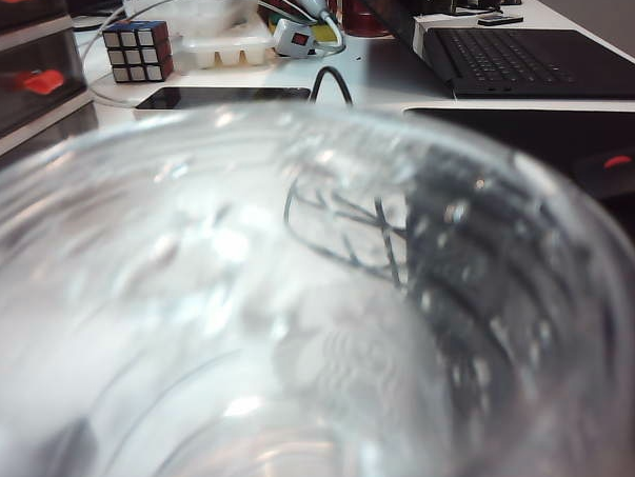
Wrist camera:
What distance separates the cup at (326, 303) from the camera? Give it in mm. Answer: Around 257 mm.
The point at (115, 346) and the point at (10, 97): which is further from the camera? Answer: The more distant is the point at (10, 97).
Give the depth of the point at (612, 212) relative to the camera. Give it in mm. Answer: Maybe 290 mm.
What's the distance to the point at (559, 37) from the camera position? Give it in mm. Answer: About 662 mm from the camera.
